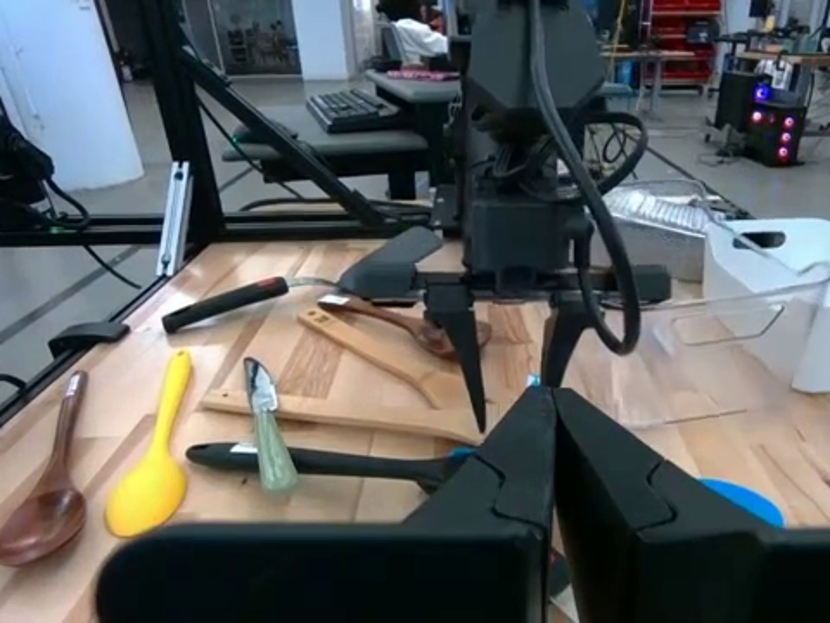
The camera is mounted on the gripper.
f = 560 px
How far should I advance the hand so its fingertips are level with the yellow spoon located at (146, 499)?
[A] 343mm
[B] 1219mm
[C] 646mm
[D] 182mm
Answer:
D
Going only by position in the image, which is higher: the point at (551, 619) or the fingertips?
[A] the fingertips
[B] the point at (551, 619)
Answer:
A
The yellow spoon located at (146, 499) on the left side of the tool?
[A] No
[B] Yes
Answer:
B
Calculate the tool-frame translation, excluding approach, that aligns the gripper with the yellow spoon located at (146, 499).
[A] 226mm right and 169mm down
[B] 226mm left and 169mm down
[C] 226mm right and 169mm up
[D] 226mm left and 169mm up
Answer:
B
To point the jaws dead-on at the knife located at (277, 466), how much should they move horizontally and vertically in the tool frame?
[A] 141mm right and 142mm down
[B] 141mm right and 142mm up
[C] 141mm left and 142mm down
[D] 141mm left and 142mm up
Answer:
C
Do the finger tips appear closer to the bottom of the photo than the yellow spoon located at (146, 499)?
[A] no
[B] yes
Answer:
A
